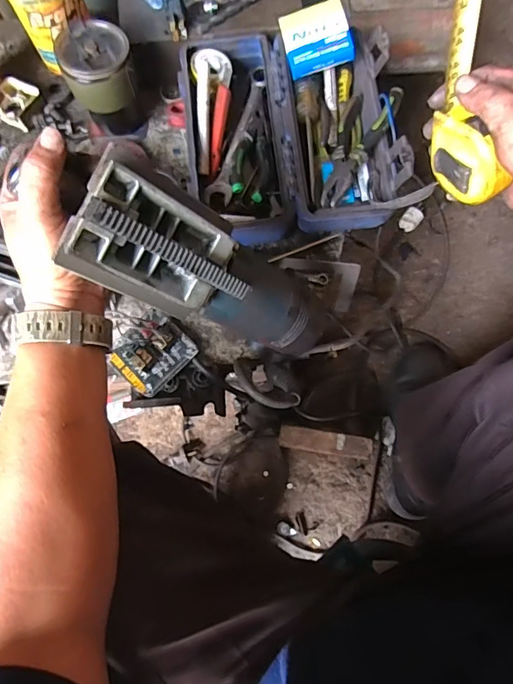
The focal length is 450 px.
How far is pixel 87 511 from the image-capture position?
0.302 metres

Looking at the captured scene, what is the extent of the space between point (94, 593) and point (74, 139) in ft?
1.863

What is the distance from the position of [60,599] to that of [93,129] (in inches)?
22.99

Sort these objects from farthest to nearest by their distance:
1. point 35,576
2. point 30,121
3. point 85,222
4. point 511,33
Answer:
point 511,33 → point 30,121 → point 85,222 → point 35,576

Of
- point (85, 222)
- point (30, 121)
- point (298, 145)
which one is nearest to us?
point (85, 222)

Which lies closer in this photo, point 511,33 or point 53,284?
point 53,284

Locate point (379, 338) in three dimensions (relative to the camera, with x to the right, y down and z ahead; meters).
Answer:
(0.236, -0.008, 0.865)

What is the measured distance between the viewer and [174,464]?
79.2 centimetres

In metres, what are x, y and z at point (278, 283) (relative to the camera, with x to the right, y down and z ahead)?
(0.022, -0.060, 0.455)

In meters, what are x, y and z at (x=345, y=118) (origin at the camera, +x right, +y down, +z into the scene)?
(0.112, -0.280, 0.561)

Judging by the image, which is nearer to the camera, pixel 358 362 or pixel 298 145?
pixel 298 145

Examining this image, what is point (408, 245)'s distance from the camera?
0.896m

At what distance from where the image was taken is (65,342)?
0.330 metres

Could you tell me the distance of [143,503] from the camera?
390 millimetres

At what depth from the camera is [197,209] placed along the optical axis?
1.141 ft

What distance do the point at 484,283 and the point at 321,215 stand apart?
0.516 meters

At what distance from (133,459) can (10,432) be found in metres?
0.118

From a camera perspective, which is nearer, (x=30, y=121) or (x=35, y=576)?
(x=35, y=576)

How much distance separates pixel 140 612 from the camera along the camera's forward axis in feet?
1.156

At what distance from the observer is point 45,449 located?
0.299 meters

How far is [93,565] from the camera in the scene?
0.977ft

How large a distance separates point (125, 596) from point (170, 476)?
0.111 m

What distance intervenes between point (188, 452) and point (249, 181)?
47.6 cm
